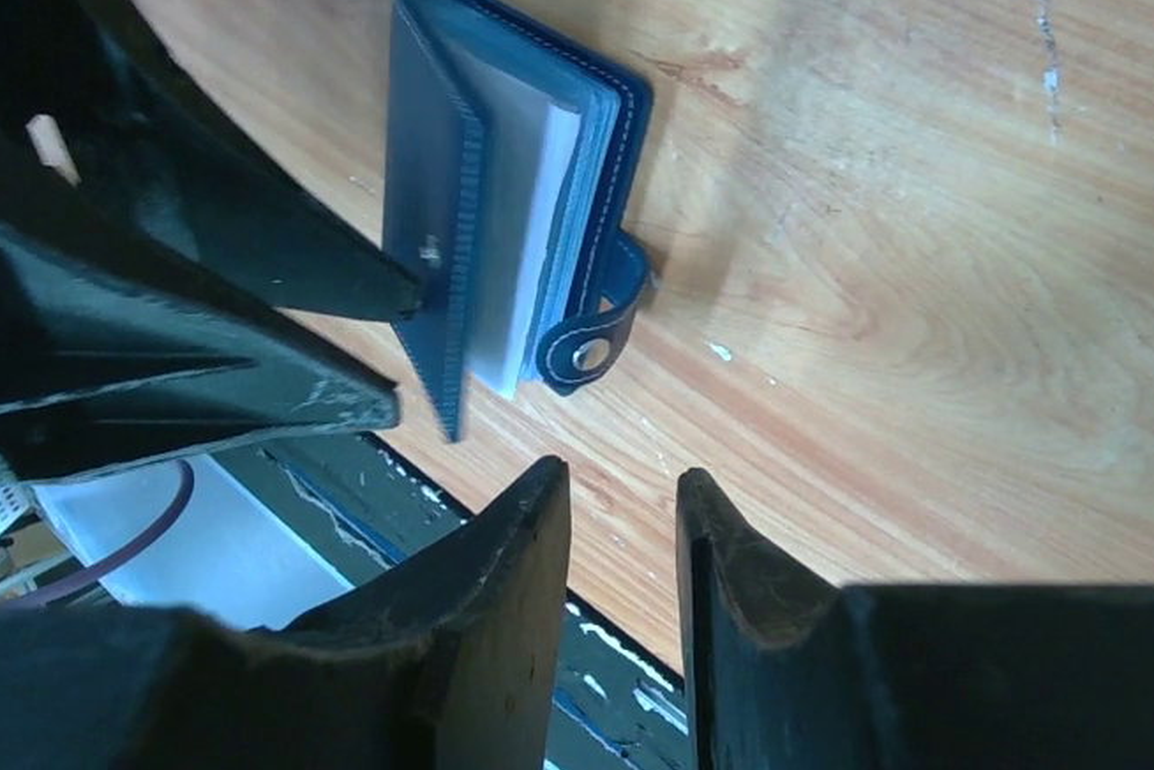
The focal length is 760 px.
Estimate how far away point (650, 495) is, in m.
0.247
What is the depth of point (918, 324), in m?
0.169
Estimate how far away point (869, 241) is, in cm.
16.7
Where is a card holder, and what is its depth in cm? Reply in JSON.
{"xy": [519, 110], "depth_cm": 18.1}
